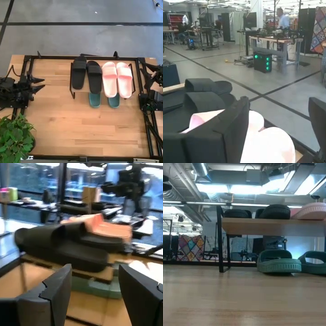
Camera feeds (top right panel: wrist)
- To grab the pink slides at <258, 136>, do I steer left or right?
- left
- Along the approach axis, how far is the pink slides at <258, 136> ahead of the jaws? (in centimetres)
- 11.1 centimetres
